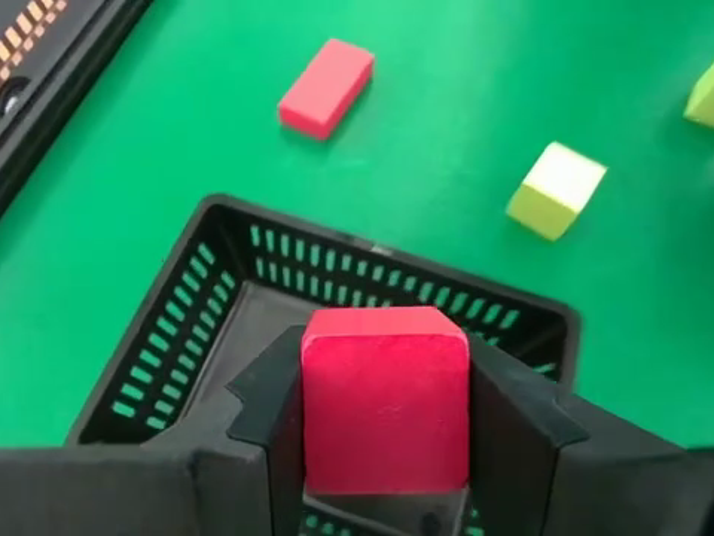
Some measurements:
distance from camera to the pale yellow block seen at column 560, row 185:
229 millimeters
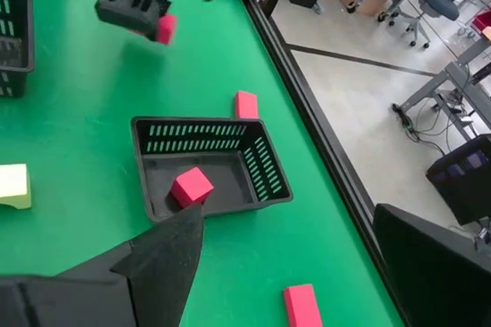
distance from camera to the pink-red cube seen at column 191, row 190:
290 millimeters
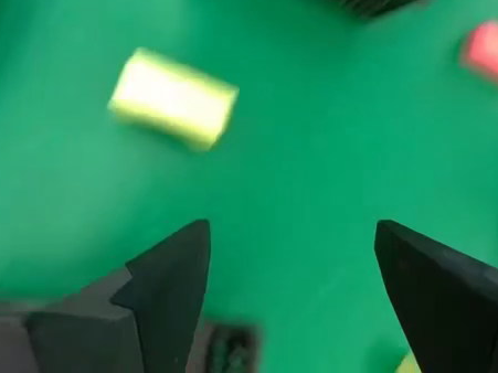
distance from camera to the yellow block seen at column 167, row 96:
217 millimeters
